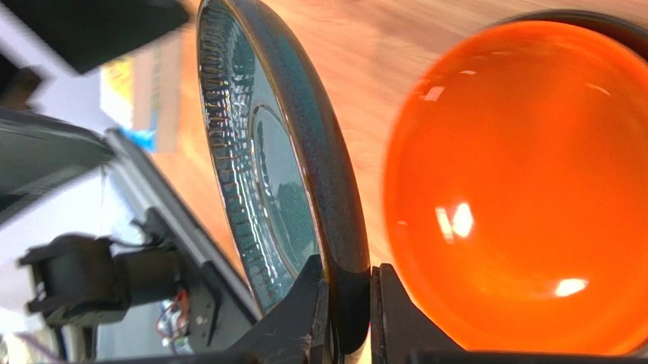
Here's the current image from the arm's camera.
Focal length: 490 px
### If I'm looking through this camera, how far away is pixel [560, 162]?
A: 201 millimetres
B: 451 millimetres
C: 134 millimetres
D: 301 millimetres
A

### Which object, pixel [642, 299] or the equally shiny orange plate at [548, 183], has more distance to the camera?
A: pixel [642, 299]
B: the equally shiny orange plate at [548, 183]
B

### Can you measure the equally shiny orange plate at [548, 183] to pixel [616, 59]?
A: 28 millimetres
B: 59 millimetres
B

